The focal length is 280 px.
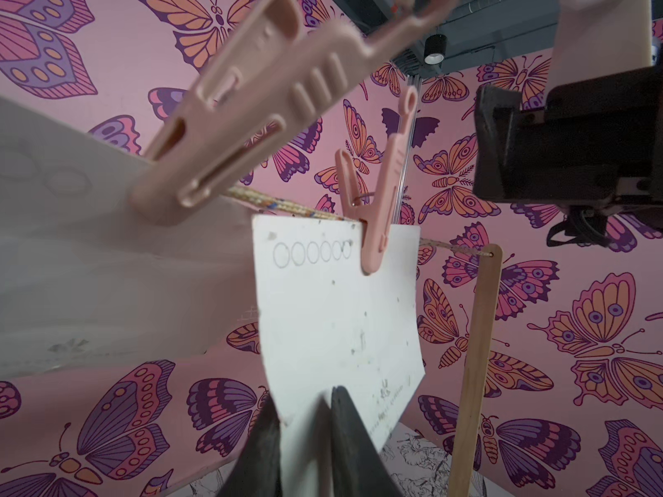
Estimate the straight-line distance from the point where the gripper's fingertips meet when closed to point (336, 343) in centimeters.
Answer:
2.0

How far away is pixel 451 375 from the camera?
76.0 cm

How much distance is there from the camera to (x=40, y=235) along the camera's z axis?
5.9 centimetres

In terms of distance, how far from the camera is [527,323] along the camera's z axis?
672mm

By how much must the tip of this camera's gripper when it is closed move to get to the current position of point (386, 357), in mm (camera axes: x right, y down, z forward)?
(35, 2, 48)

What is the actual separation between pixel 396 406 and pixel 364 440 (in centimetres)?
8.8

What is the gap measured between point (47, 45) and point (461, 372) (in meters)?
0.95

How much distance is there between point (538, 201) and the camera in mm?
193

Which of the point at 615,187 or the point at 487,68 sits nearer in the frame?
the point at 615,187

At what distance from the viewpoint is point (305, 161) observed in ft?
2.02

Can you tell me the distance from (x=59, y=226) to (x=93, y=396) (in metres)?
0.45

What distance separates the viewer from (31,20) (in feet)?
0.90

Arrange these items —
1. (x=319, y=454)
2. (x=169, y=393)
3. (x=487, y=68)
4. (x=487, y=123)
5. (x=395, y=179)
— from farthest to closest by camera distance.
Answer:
(x=487, y=68) → (x=169, y=393) → (x=487, y=123) → (x=395, y=179) → (x=319, y=454)

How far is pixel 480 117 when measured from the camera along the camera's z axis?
0.15m

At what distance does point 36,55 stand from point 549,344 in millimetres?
963

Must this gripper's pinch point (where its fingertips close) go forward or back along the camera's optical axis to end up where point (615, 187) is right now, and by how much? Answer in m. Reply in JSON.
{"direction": "forward", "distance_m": 0.074}

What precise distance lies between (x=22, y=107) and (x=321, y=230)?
0.243 feet

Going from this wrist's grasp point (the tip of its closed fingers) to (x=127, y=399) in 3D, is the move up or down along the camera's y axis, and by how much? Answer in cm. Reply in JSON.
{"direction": "down", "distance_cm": 16.4}

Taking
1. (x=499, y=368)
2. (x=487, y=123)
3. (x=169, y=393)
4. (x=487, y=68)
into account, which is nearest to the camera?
(x=487, y=123)

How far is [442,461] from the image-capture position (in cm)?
67.2

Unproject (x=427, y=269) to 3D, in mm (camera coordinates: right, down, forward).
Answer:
(266, 56, 815)

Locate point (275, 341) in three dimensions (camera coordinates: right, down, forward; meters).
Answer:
(-0.015, 0.023, 0.074)

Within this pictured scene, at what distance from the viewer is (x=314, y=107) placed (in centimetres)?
6.1

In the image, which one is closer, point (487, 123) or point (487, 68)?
point (487, 123)

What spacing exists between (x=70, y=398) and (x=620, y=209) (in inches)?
23.06

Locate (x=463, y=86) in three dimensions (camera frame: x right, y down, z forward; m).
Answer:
(0.359, -0.416, 0.787)

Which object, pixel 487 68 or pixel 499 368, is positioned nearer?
pixel 499 368
